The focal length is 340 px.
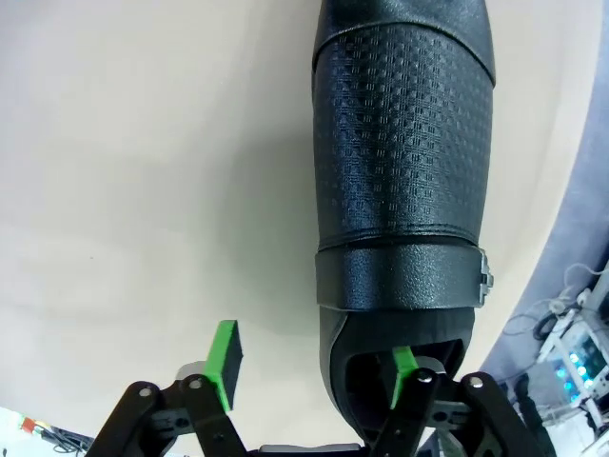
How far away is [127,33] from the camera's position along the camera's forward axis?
0.13 meters

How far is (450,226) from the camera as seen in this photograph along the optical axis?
0.11m

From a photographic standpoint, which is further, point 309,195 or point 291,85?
point 309,195

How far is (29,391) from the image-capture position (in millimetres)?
334

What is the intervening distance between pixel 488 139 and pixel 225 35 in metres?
0.13

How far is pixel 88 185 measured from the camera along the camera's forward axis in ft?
0.58

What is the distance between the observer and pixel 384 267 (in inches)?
4.31

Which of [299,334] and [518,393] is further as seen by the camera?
[518,393]

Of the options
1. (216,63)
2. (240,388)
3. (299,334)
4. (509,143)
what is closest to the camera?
(216,63)

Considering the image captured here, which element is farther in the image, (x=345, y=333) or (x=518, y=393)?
(x=518, y=393)

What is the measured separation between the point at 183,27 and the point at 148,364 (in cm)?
26.7

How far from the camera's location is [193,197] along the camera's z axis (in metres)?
0.18

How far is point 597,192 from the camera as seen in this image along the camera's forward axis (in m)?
1.18

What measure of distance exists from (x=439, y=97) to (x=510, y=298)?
0.664 feet

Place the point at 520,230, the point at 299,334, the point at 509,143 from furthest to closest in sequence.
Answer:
the point at 299,334, the point at 520,230, the point at 509,143

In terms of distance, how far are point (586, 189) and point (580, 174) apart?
0.10 metres

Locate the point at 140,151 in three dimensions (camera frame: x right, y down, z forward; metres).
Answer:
(-0.088, -0.045, 0.168)

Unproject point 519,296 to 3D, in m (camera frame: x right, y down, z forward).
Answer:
(0.175, 0.050, 0.241)

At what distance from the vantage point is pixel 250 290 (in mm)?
224

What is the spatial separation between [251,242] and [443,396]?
0.461 feet

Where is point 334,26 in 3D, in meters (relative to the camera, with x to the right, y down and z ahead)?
(0.011, -0.077, 0.112)

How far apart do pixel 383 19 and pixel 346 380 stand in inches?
5.45

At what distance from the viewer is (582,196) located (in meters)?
1.19
